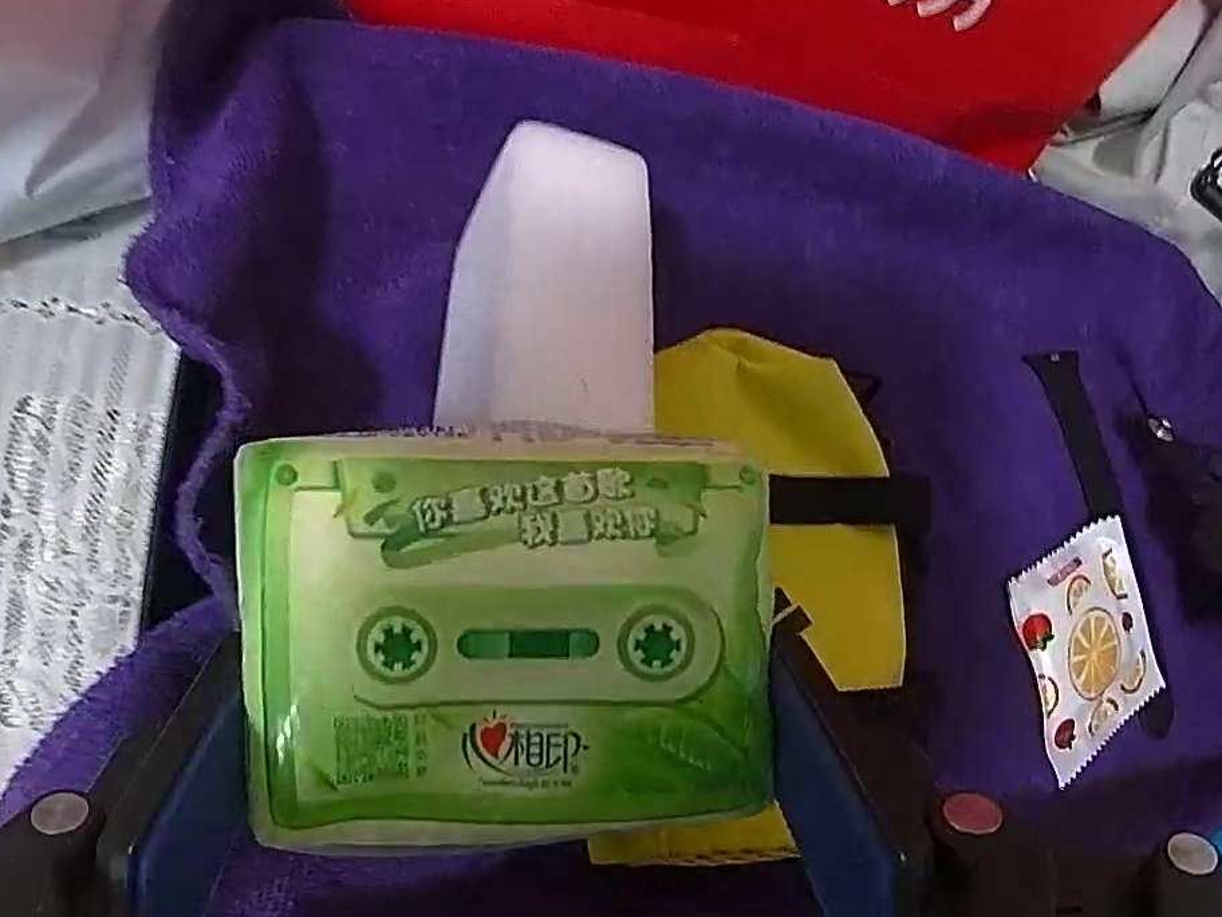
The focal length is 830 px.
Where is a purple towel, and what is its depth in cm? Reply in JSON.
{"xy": [996, 337], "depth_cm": 23.3}
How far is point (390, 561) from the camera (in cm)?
10.0
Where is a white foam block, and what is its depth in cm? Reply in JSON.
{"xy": [554, 283], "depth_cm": 13.9}
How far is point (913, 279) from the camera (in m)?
0.23
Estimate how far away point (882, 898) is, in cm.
6.8
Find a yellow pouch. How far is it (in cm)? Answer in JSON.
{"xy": [795, 498], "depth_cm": 16.7}
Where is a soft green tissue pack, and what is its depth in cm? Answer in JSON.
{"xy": [507, 645], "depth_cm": 9.8}
